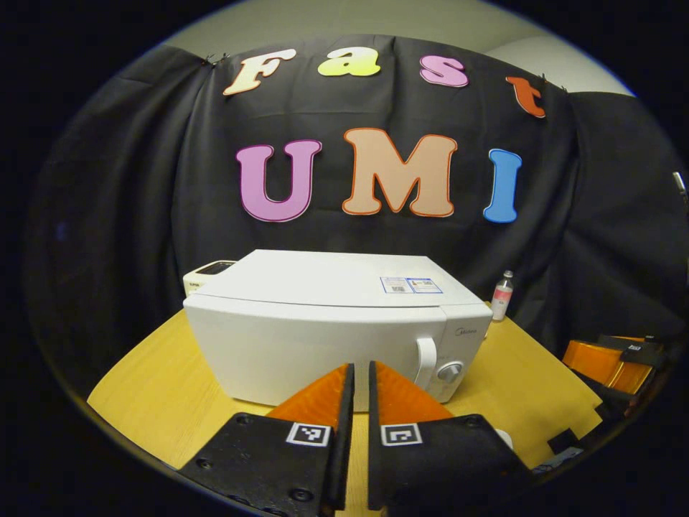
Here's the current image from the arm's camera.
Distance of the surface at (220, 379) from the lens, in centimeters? Close to 28.0 cm.
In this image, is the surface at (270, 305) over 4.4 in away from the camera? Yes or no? yes
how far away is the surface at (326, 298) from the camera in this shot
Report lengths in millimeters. It's roughly 275 mm from the lens.
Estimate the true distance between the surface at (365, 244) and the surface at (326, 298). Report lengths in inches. Close to 17.2 in.
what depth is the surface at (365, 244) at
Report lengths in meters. Roughly 0.690 m from the viewpoint.
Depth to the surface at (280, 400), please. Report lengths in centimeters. It's 29.3 cm away.
